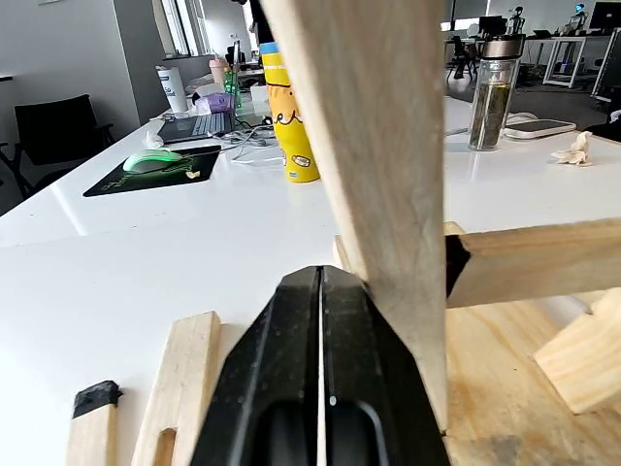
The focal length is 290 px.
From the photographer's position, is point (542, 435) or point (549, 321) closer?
point (542, 435)

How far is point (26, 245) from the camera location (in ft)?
1.393

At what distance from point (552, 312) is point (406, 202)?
0.722ft

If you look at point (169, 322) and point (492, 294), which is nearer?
point (492, 294)

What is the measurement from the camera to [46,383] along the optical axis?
22.6 centimetres

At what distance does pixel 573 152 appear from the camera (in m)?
0.476

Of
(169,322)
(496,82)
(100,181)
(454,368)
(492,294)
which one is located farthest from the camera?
(100,181)

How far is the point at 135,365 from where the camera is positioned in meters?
0.234

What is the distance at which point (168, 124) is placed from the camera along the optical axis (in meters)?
1.053

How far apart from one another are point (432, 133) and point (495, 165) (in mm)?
522

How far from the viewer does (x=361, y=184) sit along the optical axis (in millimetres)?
75

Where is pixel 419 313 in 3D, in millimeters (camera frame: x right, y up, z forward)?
(34, -19, 98)

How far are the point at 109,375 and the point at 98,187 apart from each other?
528mm

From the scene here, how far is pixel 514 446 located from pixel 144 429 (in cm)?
20.7

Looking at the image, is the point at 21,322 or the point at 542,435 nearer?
the point at 542,435

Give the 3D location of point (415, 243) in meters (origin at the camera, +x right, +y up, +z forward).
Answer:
(0.028, 0.003, 0.083)

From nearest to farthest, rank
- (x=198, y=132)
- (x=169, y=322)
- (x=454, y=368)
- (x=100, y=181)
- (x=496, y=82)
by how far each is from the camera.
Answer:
1. (x=454, y=368)
2. (x=169, y=322)
3. (x=496, y=82)
4. (x=100, y=181)
5. (x=198, y=132)

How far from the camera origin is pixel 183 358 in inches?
8.34

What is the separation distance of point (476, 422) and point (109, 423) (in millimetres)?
224

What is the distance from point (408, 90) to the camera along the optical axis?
70 mm

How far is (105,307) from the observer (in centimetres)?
29.6

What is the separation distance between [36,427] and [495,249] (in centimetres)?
29.7

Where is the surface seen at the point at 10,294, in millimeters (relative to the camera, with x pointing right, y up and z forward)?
(-346, -45, 328)
